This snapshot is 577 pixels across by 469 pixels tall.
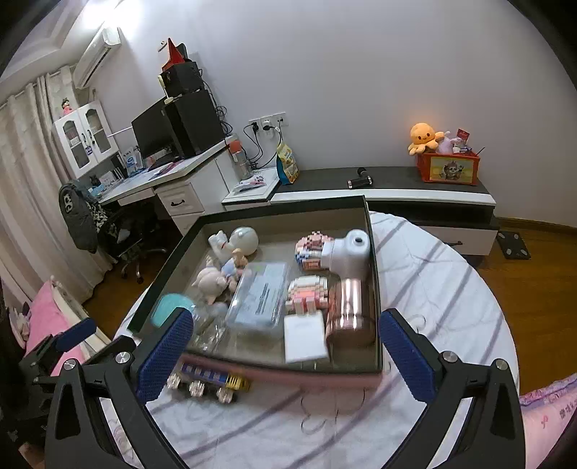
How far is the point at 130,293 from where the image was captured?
153.2 centimetres

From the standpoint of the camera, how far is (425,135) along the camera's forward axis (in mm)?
800

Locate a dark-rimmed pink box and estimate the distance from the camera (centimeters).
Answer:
(375, 281), 19.0 centimeters

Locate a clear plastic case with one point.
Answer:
[260,299]

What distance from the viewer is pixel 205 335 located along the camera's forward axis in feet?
0.758

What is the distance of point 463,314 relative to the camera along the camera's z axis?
17.4cm

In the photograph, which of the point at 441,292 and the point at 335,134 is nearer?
the point at 441,292

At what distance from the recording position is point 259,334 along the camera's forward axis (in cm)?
21.5

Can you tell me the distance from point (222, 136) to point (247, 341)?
1336 millimetres

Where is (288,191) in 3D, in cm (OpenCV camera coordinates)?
(2.3, -29.8, 116.8)

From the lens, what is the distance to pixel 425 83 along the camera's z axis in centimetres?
73.2

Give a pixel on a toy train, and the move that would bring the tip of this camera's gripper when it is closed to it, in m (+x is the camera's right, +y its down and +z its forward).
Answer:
[206,381], offset (-0.081, 0.100, 0.058)

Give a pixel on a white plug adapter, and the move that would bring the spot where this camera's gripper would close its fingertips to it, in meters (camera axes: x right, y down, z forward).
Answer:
(350, 253), offset (0.066, -0.031, 0.091)

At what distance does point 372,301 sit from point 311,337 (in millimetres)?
65

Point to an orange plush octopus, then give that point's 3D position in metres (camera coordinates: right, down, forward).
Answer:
[424, 137], at (0.665, -0.522, 0.809)

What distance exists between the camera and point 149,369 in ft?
0.205

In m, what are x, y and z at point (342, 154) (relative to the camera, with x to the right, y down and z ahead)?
(0.338, -0.543, 1.197)

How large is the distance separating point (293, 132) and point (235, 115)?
39.6 centimetres

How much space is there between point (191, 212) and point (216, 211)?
0.145 meters

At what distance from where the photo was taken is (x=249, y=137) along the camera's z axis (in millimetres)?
1291

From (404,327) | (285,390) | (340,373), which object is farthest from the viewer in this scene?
(285,390)

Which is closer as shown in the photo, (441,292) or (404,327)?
(404,327)

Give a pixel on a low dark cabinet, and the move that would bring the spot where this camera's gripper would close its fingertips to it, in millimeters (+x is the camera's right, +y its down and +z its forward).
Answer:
(397,184), offset (552, -345, 832)
